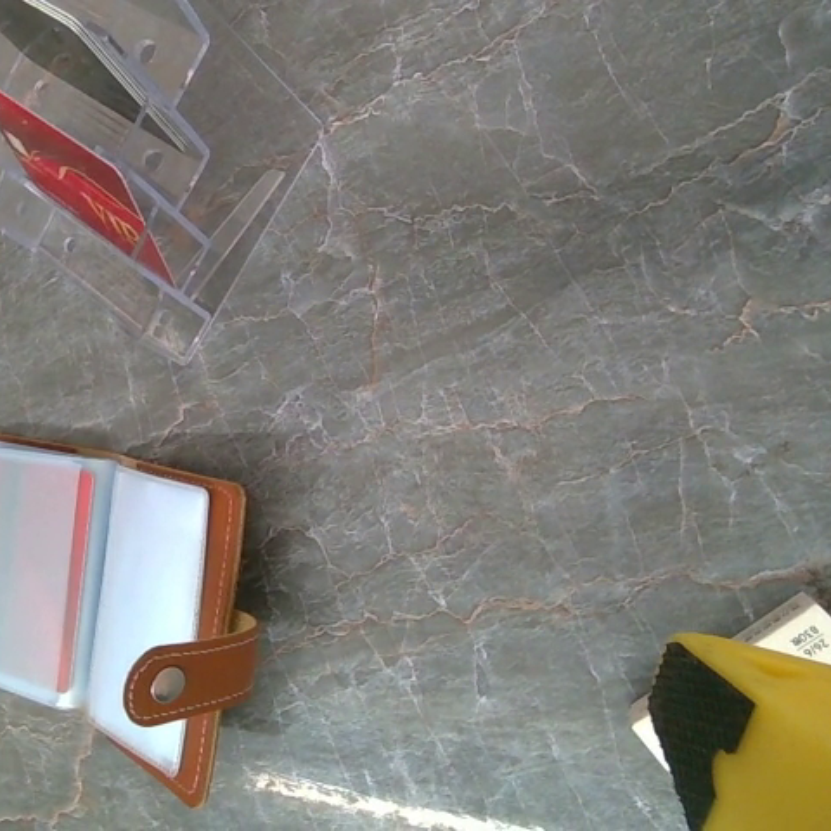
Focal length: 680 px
1. With the gripper at the image centre, which of its sides is more likely to bump the card holder at (x=103, y=598), right or left? Return JSON.
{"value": "left"}
2. After applying np.flipud to the image, which would appear lower, the white tag at (x=795, y=632) or the red card at (x=68, y=173)? Return JSON.
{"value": "the red card"}
3. If the photo is revealed on screen with a downward wipe, which of the red card at (x=68, y=173) or the white tag at (x=795, y=632) shows up first? Return JSON.
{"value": "the red card"}
4. To slide the white tag at (x=795, y=632) until it touches the red card at (x=68, y=173), which way, left or right, must the white tag at (x=795, y=632) be pushed as seen in the image? Return JSON.
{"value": "left"}
5. Looking at this photo, which side of the red card at (x=68, y=173) holds the white tag at (x=795, y=632), left or right? Return JSON.
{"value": "right"}
6. Is less or more of the card holder at (x=103, y=598) found on the photo's right half than on its left half? Return JSON.
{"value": "less"}
